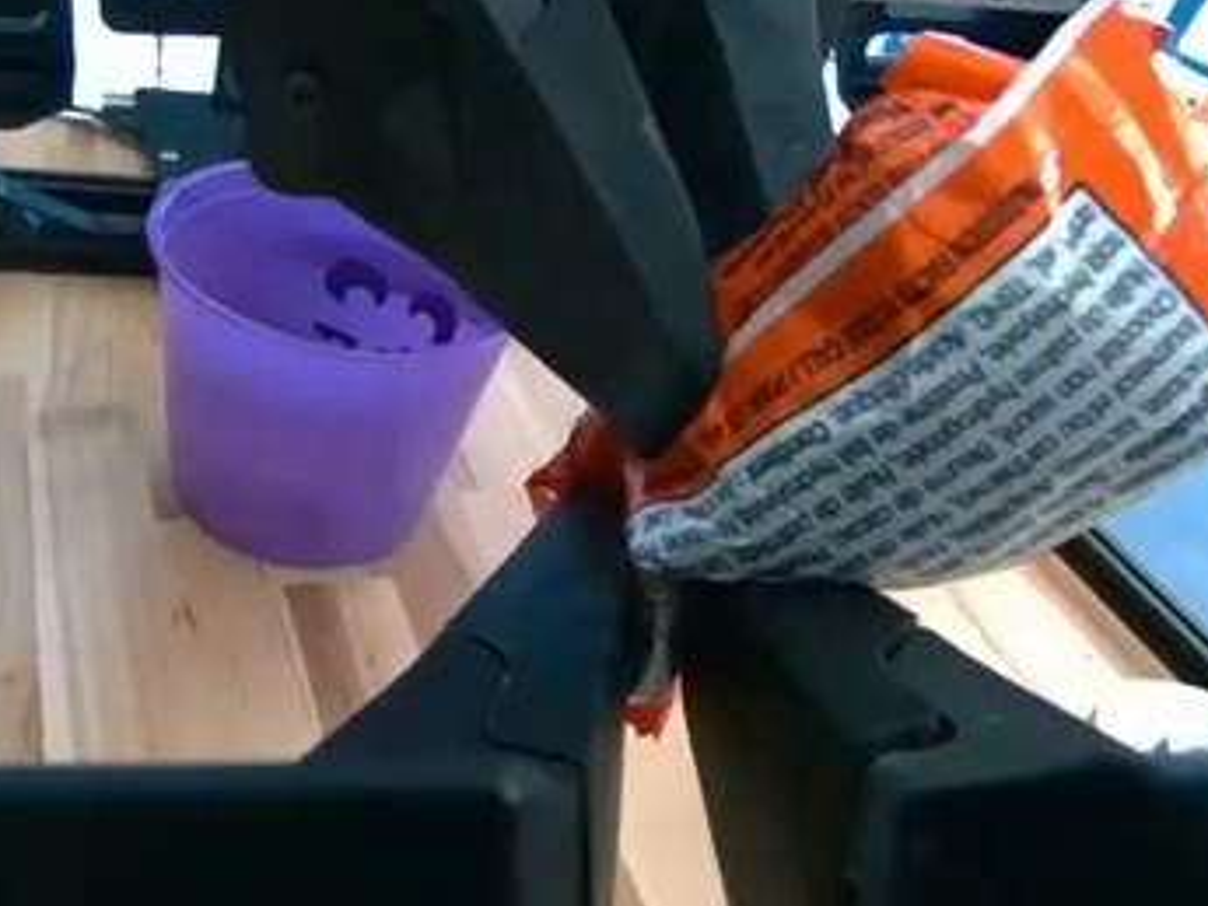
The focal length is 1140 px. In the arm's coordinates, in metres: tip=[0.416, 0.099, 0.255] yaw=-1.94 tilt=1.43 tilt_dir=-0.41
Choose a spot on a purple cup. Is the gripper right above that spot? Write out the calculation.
Purple cup: at (327, 351)
Spot straight below the gripper: (664, 525)
Offset right in the picture: about -0.056 m
Offset up in the picture: about 0.247 m
Picture right, in the arm's axes = (cos(yaw), sin(yaw)) = (cos(-1.94), sin(-1.94)) = (-0.361, -0.933)
Picture up, in the arm's axes = (-sin(yaw), cos(yaw)) = (0.933, -0.361)
Move = offset right * picture right + offset up * picture up = -0.056 * (-0.361, -0.933) + 0.247 * (0.933, -0.361) = (0.251, -0.037) m
Target = tip + move = (0.416, 0.099) + (0.251, -0.037) = (0.667, 0.062) m
Length of the move = sqrt(0.251^2 + (-0.037)^2) = 0.254 m
Lined up (within 0.02 m)? 0.254 >= 0.02, so no
